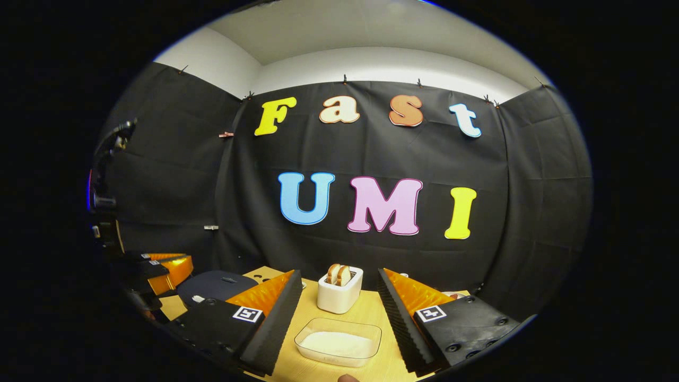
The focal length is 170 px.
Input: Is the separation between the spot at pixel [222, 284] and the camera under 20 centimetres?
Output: no
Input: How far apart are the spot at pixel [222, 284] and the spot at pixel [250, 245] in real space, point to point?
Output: 57.6 centimetres
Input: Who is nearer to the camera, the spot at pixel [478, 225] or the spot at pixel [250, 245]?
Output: the spot at pixel [478, 225]
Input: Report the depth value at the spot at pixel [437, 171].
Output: 80.2 centimetres
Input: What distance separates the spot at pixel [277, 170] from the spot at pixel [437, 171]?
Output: 90.2 centimetres
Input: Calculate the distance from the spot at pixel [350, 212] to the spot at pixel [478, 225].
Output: 75.0 centimetres
